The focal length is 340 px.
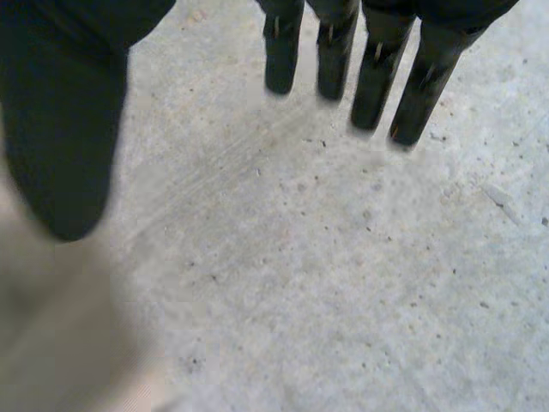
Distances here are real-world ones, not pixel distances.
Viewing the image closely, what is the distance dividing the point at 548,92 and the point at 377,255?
0.376 m

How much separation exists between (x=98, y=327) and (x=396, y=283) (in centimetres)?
43.7

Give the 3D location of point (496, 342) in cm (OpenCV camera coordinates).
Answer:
(30.3, 18.8, 45.2)

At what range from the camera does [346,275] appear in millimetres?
485

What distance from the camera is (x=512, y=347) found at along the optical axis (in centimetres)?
44.9

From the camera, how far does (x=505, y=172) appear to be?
0.500m

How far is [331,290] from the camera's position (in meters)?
0.482

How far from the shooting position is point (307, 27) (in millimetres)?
577

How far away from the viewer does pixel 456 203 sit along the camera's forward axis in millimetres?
496

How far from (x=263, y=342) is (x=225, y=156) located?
0.932 feet

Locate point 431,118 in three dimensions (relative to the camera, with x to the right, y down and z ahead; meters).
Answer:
(0.250, -0.132, 0.527)

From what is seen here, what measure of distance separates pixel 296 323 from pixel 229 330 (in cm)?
9.6

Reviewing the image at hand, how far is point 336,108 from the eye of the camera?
0.541 metres

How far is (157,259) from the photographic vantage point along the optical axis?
20.03 inches

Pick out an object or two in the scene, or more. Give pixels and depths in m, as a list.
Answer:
- shorts [51, 326]: 0.493 m
